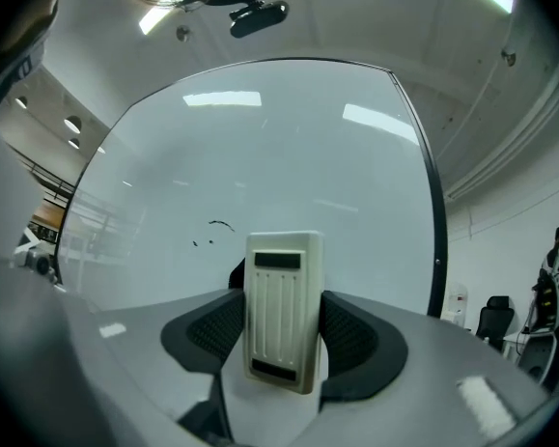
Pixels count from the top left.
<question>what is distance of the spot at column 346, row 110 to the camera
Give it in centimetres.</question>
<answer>17.0 cm or so.</answer>
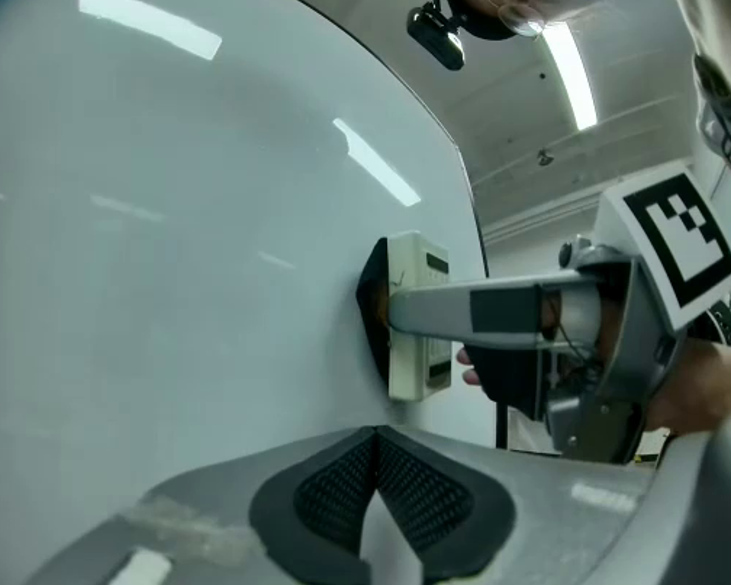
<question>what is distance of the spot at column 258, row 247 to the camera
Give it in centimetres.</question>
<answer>11.9 cm or so.</answer>
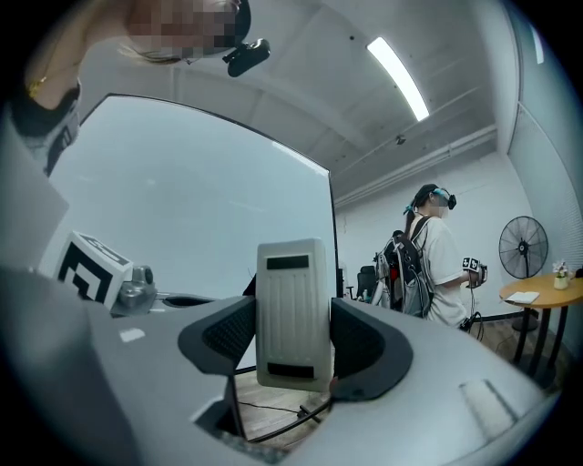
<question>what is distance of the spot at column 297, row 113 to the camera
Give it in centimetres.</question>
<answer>190.4 cm or so.</answer>
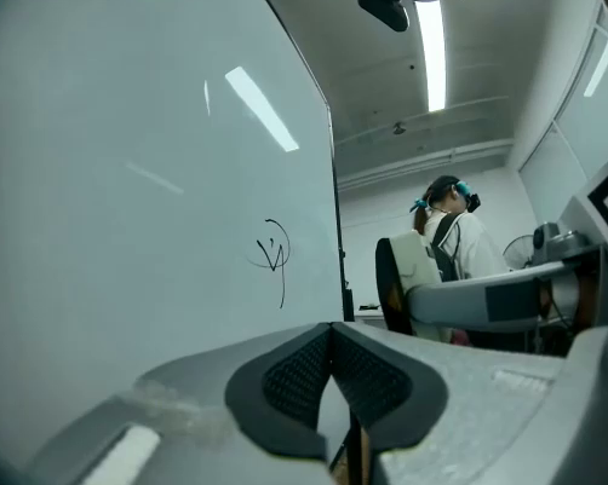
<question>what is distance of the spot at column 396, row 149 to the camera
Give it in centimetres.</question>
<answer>238.9 cm or so.</answer>
